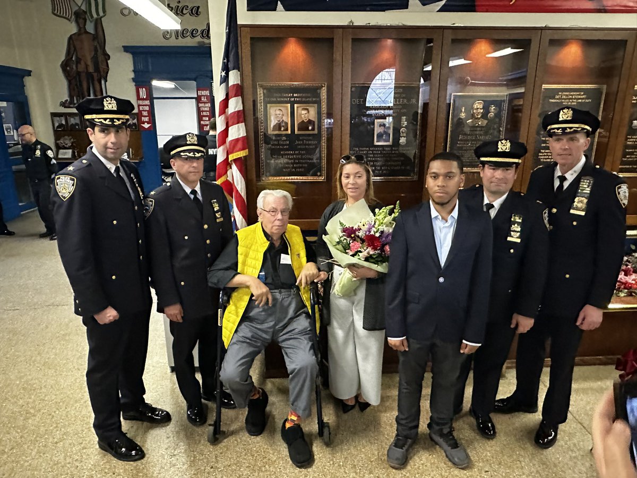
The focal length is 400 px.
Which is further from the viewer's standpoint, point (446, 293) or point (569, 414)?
point (569, 414)

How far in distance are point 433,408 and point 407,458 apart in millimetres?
330

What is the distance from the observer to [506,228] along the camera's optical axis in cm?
214

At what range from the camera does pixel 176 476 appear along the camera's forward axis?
2.20 metres

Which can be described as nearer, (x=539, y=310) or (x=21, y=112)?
(x=539, y=310)

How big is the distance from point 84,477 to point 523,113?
3.92 metres

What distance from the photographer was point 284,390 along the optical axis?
2.96m

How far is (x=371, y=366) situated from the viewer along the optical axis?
2.50 meters

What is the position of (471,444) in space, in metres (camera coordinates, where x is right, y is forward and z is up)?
(0.94, 2.43, -1.26)

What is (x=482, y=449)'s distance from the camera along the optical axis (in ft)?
7.88

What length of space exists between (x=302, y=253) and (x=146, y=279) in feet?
3.02

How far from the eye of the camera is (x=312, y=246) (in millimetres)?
2920

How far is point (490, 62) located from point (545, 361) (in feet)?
8.18

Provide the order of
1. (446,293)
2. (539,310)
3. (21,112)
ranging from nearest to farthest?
1. (446,293)
2. (539,310)
3. (21,112)

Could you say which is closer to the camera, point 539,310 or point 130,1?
point 539,310

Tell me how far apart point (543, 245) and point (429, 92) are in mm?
1711

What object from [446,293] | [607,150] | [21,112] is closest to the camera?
[446,293]

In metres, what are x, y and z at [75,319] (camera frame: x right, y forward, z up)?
(-2.47, 4.02, -0.82)

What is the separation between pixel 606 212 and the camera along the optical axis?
2117 millimetres

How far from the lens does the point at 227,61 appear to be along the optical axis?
10.1 ft

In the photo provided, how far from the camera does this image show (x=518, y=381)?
2.68 meters

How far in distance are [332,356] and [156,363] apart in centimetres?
165

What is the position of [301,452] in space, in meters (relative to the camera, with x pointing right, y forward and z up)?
(-0.10, 2.28, -1.23)
